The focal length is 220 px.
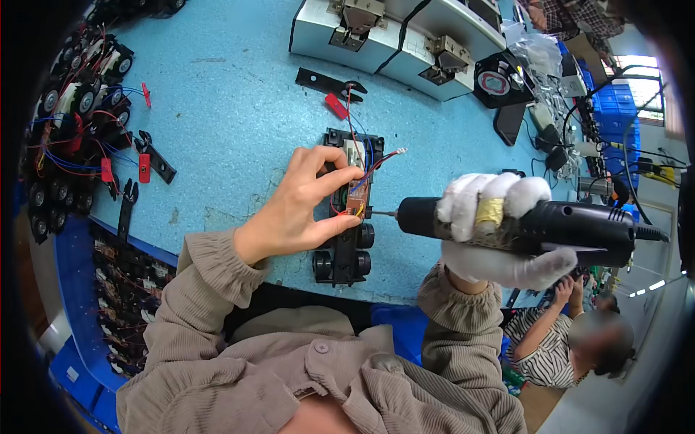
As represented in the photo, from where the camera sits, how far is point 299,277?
287 millimetres

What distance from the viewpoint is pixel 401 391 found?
156 mm

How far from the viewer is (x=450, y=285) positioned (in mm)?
229

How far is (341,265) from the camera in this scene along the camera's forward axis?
28.0cm

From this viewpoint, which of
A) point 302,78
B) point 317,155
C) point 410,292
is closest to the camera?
point 317,155

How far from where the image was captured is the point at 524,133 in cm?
40.2

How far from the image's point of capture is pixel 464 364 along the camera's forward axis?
0.199 meters

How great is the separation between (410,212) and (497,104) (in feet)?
1.149

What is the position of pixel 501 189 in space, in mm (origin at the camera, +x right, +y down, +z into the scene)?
(95, -20, 121)

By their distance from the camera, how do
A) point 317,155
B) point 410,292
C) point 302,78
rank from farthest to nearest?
point 410,292, point 302,78, point 317,155

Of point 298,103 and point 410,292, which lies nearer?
point 298,103

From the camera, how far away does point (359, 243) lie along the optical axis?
11.03 inches

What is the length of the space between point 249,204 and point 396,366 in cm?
25.1

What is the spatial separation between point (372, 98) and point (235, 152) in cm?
19.8

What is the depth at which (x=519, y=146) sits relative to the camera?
0.400 m

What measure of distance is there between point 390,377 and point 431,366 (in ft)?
0.335

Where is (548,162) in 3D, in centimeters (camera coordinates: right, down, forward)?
(56.9, -17.1, 45.6)

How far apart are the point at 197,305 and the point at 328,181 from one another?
0.212m

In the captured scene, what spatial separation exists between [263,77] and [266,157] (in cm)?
11.1

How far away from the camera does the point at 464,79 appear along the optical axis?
0.235 m

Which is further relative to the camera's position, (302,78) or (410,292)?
(410,292)

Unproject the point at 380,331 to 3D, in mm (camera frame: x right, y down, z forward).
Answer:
(48, 212, 389)
